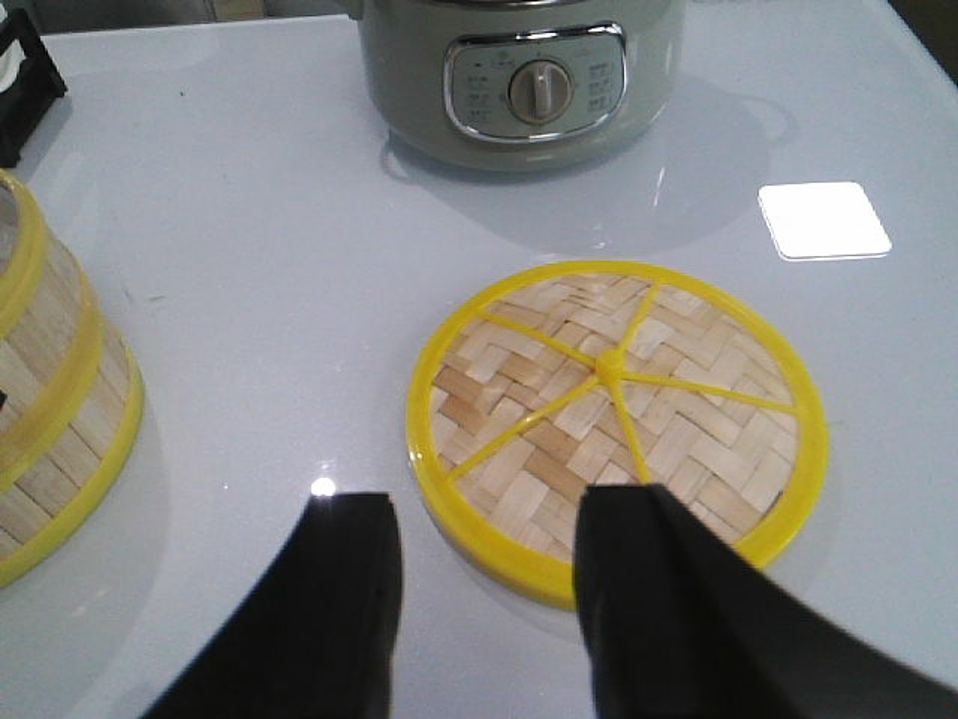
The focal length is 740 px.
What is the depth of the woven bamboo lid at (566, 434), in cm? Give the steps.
Actual size: about 21.8 cm
Edge pixels: (415, 468), (811, 380)
Size in pixels = sqrt((811 - 415)^2 + (468 - 380)^2) = 406 px
Distance = focal length * actual size / size in pixels = 740 * 21.8 / 406 = 39.7 cm
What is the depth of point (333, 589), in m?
0.08
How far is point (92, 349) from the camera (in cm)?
38.9
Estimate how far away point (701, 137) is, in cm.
58.0
